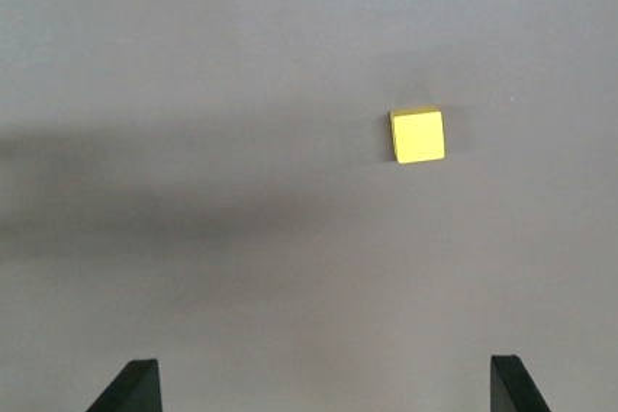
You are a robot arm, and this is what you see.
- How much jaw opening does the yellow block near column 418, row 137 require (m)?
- My estimate is 0.052 m.
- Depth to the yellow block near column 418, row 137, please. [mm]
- Around 580 mm.
